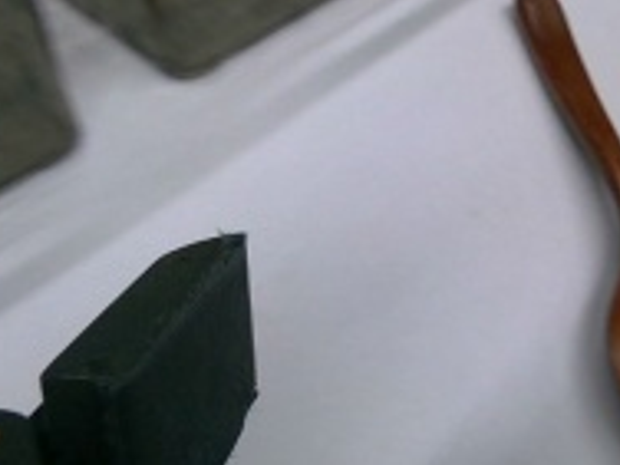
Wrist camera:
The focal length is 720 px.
**What's the camera depth reading for the spot at (x=466, y=146)?**
Close to 20.5 centimeters.

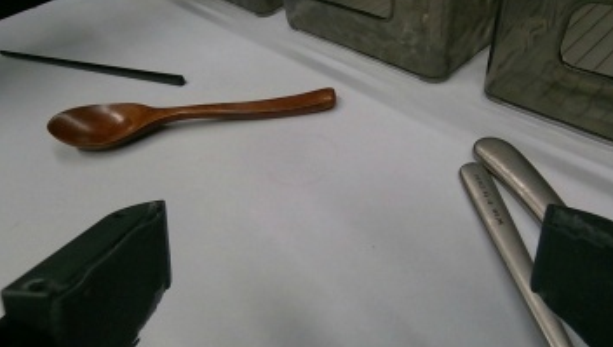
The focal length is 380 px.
**What's the camera depth reading for the spot at (x=403, y=203)?**
Close to 17.2 centimeters.

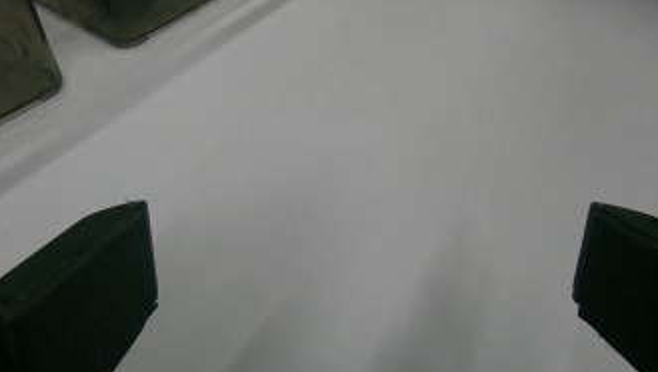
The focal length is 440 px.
**What's the camera depth reading for the spot at (x=91, y=243)?**
Close to 6.7 centimeters.

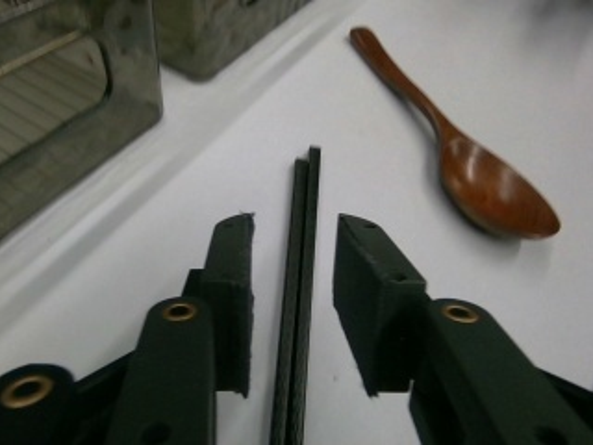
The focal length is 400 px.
**What's the camera depth reading for the spot at (x=401, y=262)?**
Close to 8.3 centimeters.

